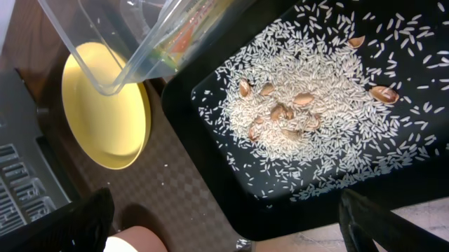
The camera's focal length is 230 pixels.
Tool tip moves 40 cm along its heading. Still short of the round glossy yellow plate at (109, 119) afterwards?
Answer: Nope.
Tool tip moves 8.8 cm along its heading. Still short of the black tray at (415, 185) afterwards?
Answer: Nope.
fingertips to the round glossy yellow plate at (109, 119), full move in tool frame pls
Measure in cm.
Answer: 18 to the left / 7 down / 25 forward
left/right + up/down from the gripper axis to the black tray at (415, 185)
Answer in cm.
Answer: 15 to the right / 4 down
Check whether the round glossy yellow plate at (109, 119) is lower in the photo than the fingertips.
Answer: Nope.
